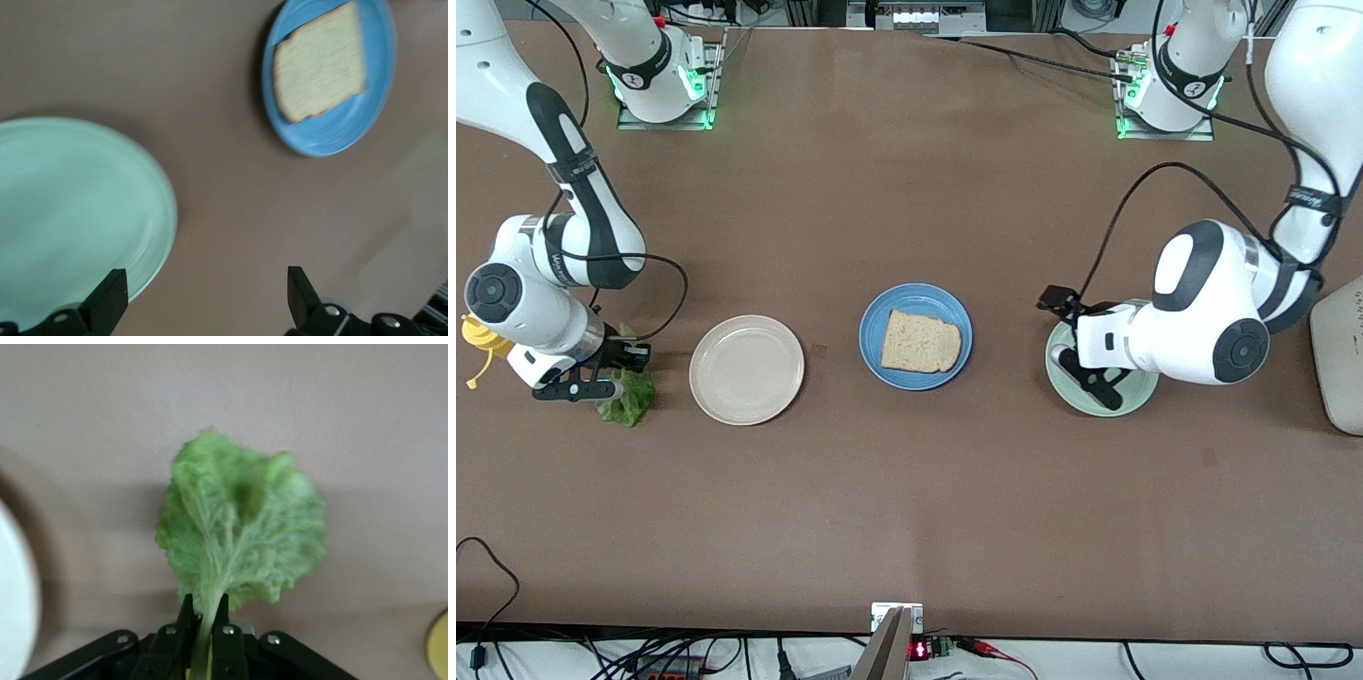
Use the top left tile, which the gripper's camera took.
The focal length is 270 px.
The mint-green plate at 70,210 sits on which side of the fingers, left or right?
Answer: left
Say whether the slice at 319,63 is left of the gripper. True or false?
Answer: False.
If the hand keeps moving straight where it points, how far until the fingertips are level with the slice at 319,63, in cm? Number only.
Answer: 15.7
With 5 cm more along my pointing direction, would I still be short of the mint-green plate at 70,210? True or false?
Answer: True.
